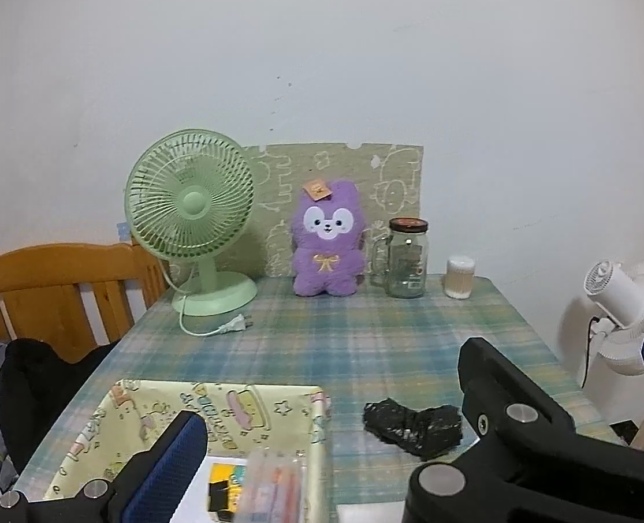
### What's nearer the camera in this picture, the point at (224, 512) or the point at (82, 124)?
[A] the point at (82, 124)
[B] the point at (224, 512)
[B] the point at (224, 512)

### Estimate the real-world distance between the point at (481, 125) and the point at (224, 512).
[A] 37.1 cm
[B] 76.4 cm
[B] 76.4 cm

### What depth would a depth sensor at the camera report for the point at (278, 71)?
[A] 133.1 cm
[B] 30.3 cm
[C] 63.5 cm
[C] 63.5 cm

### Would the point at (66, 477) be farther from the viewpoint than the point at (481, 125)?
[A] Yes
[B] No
[B] No

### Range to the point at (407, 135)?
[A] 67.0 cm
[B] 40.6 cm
[A] 67.0 cm

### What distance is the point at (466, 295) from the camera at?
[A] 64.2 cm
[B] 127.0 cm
[A] 64.2 cm

